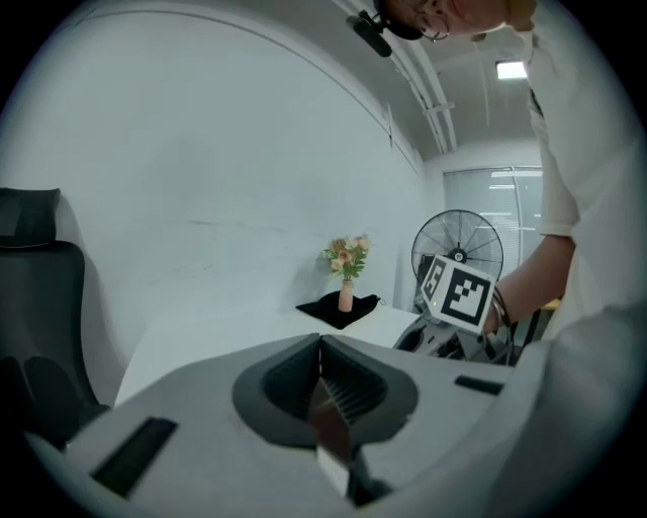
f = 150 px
* **the spot at pixel (224,233) distance from the spot at pixel (221,143) (mm):** 307
* **nearest to cam (the spot at pixel (221,143)|the spot at pixel (334,118)):** spot at pixel (221,143)
* **the spot at pixel (363,325) to the spot at pixel (224,233) depth separation (mm):** 76
* **the spot at pixel (418,332)-the spot at pixel (246,239) closer to camera:** spot at pixel (418,332)
* **distance the spot at pixel (363,325) to the spot at pixel (334,118) (mm):** 1062
* **Euclidean the spot at pixel (246,239)–the spot at pixel (418,332) (mm):** 515
